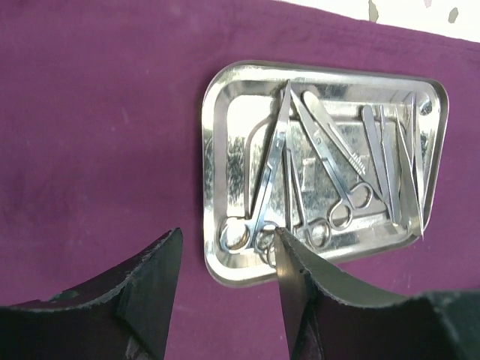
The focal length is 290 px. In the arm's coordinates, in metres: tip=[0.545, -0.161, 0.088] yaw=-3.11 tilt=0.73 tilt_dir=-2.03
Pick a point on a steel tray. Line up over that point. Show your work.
Steel tray: at (211, 162)
Going straight down, the gripper lands at: (196, 198)
Offset right in the image ≈ 0.011 m
Offset up in the image ≈ 0.026 m
Image right, in the arm's axes = (cos(yaw), sin(yaw)) = (cos(-3.11), sin(-3.11)) = (-1.000, -0.032)
Image up, in the arm's axes = (-sin(yaw), cos(yaw)) = (0.032, -1.000)
Move = offset right * image right + offset up * image up = 0.011 * (-1.000, -0.032) + 0.026 * (0.032, -1.000) = (-0.010, -0.026) m
New position = tip + move = (0.545, -0.161) + (-0.010, -0.026) = (0.535, -0.187) m
Distance to move = sqrt((-0.010)^2 + (-0.026)^2) = 0.028 m
Lined up before moving (within 0.02 m)? 0.028 >= 0.02, so no
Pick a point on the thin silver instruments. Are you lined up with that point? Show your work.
Thin silver instruments: at (330, 169)
Going straight down, the gripper lands at: (196, 198)
Offset right in the image ≈ 0.116 m
Offset up in the image ≈ 0.014 m
Image right, in the arm's axes = (cos(yaw), sin(yaw)) = (cos(-3.11), sin(-3.11)) = (-1.000, -0.032)
Image up, in the arm's axes = (-sin(yaw), cos(yaw)) = (0.032, -1.000)
Move = offset right * image right + offset up * image up = 0.116 * (-1.000, -0.032) + 0.014 * (0.032, -1.000) = (-0.116, -0.018) m
New position = tip + move = (0.545, -0.161) + (-0.116, -0.018) = (0.429, -0.179) m
Distance to move = sqrt((-0.116)^2 + (-0.018)^2) = 0.117 m
Lined up (within 0.02 m)? 0.117 >= 0.02, so no
